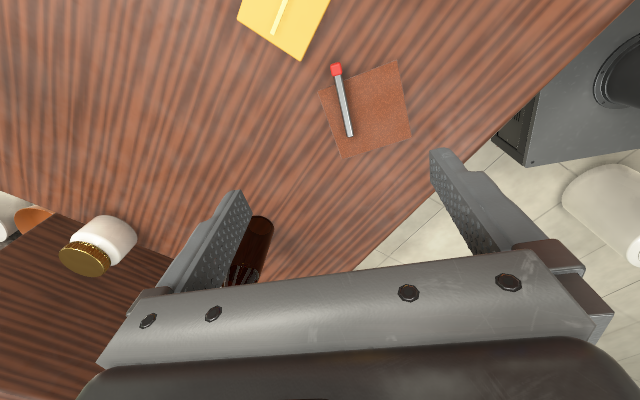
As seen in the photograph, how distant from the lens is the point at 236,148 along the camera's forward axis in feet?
1.362

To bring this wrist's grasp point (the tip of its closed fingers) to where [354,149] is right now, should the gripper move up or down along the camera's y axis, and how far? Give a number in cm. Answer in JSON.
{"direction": "up", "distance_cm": 6.9}

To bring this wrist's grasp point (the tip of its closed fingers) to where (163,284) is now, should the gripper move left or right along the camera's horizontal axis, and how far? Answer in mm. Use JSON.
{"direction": "left", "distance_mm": 70}

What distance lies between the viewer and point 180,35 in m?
0.330

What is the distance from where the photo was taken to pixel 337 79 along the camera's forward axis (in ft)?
1.089

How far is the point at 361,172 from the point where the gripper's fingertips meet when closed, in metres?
0.280

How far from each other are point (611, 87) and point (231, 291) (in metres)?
1.063

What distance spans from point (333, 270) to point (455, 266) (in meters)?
0.524

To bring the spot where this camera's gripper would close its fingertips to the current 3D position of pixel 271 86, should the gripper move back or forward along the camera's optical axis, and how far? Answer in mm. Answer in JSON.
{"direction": "forward", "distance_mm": 204}

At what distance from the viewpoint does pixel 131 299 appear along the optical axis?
66.1cm

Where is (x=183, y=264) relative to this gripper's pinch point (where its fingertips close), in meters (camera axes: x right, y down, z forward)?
(-0.065, 0.037, -0.044)

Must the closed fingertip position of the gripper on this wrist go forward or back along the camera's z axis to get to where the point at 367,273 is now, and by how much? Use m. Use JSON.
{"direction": "back", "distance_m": 0.088}

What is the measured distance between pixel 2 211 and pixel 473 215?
216.7cm

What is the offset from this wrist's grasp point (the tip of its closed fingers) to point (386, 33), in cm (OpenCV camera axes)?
(7.4, -19.4, 16.1)

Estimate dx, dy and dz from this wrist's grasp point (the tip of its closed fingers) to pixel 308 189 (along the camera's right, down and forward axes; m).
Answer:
(-0.027, -0.009, 0.297)

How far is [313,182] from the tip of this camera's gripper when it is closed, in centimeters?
28.9

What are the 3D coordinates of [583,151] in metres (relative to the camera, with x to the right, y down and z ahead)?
(0.843, -0.155, 0.825)

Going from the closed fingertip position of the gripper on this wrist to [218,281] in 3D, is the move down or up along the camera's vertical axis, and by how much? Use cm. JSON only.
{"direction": "down", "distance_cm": 4.7}

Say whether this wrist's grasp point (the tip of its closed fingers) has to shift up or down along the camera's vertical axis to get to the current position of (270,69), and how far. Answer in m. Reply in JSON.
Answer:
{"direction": "up", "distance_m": 0.166}

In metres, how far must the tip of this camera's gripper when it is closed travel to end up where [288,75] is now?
0.256
